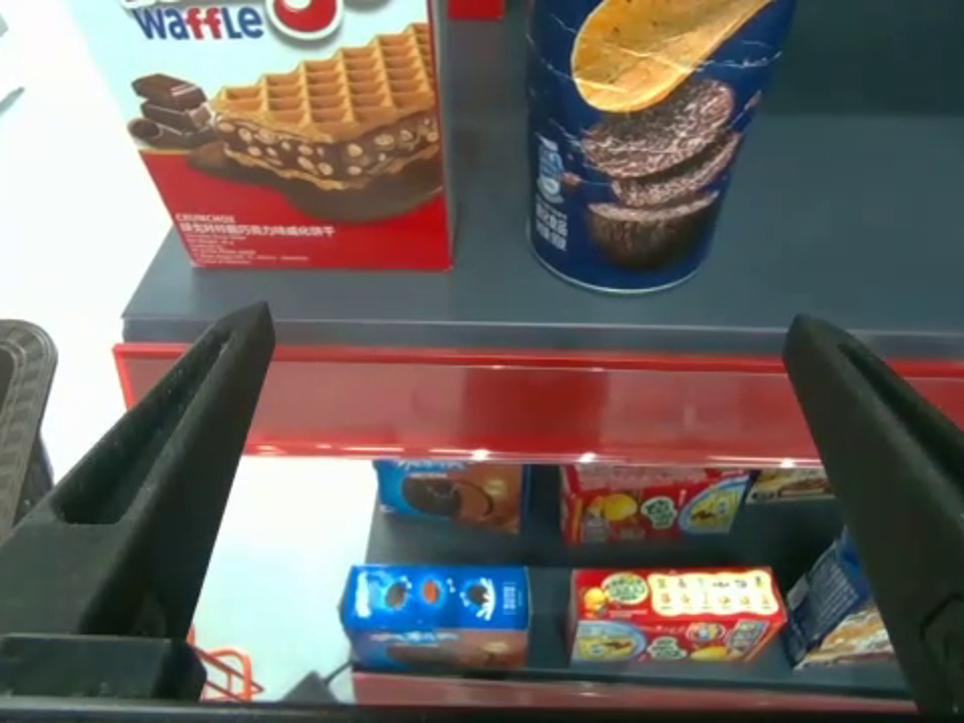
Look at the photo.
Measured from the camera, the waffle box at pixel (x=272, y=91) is one hundred eighty-seven millimetres away.
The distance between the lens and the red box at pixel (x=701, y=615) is four hundred sixty-eight millimetres.
